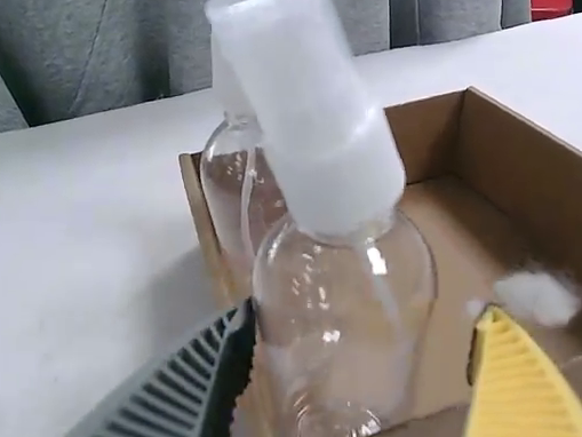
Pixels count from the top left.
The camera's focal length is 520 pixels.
* **closest to lens, the small white scrap at (x=541, y=293) or the surface at (x=6, y=217):** The small white scrap at (x=541, y=293).
* **farther from camera (the surface at (x=580, y=54) vs the surface at (x=57, y=285)):** The surface at (x=580, y=54).
* **farther from camera (the surface at (x=452, y=172) vs the surface at (x=1, y=52)):** The surface at (x=1, y=52).
* **the small white scrap at (x=541, y=293) distance from the surface at (x=1, y=52):** 15 in.
* **the surface at (x=57, y=285) → the surface at (x=452, y=172) length:** 8 in.
* **the surface at (x=452, y=74) distance from lens:** 16 in.
* **sensor-to-surface at (x=154, y=86) distance:** 16 in.
